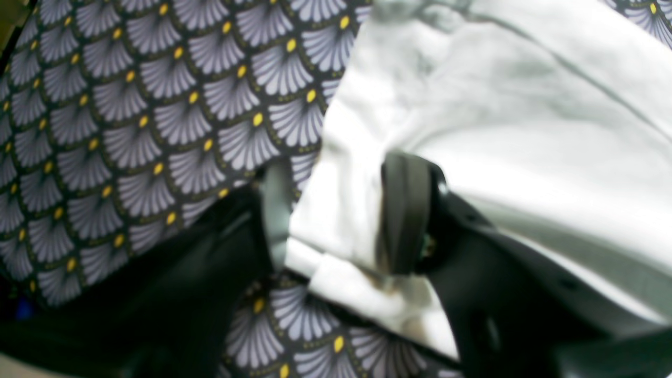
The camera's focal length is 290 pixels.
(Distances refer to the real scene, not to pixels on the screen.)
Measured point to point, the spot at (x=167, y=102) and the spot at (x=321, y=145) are 0.081 metres apart.
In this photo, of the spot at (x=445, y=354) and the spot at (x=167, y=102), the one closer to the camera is the spot at (x=445, y=354).
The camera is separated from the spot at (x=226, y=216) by 0.075 metres.
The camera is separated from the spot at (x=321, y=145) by 0.129 metres.
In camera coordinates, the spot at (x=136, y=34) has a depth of 0.149 metres.
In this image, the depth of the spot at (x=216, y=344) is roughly 0.070 metres.
